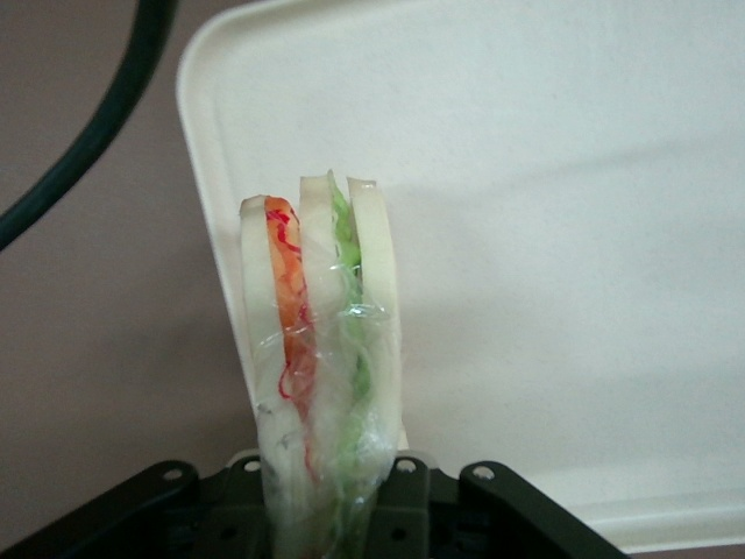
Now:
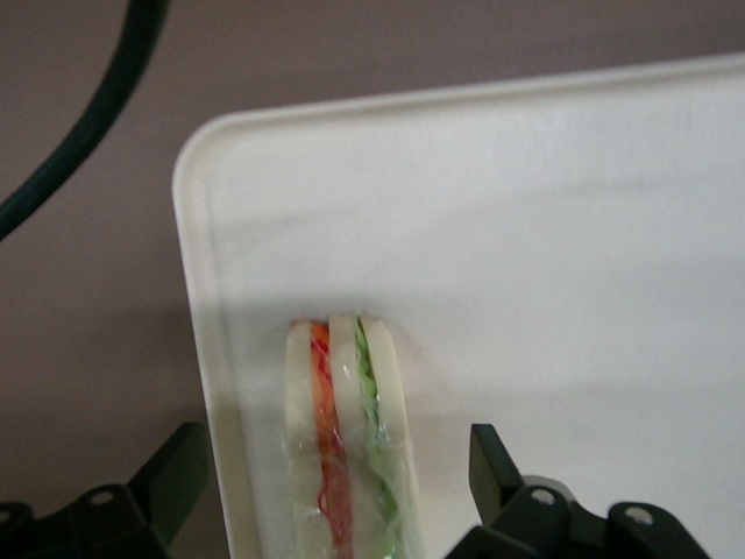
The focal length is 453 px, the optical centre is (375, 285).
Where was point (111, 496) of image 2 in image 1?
on the gripper
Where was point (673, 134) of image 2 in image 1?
out of view
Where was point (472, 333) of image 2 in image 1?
[512, 223]
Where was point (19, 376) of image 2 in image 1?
[50, 326]
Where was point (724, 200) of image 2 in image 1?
out of view
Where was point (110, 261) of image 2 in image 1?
[124, 194]
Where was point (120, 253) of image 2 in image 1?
[134, 184]
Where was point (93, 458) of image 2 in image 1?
[131, 403]
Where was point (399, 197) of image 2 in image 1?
[418, 81]
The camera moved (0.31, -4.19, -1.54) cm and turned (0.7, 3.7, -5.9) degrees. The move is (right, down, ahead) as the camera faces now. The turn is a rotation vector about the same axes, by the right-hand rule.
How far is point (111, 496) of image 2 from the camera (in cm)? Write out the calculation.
Match in image 1: it moves with the camera, so can't triangulate
Depth by eye ≈ 10.6 cm
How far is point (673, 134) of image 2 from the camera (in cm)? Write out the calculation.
Match in image 1: out of view, so can't triangulate
Depth by eye ≈ 19.9 cm
